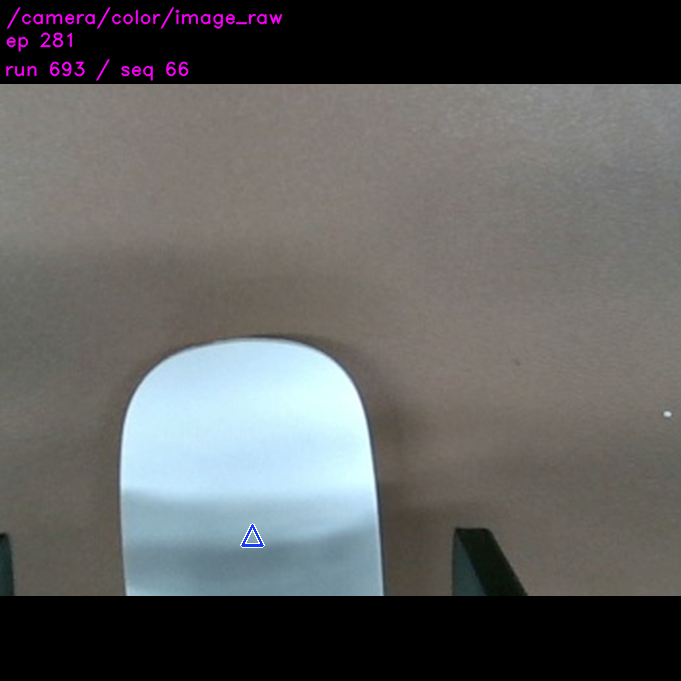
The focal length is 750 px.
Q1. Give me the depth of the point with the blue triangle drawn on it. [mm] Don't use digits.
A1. one hundred seventy-one millimetres

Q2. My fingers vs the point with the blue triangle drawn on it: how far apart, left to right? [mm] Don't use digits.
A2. three millimetres to the right

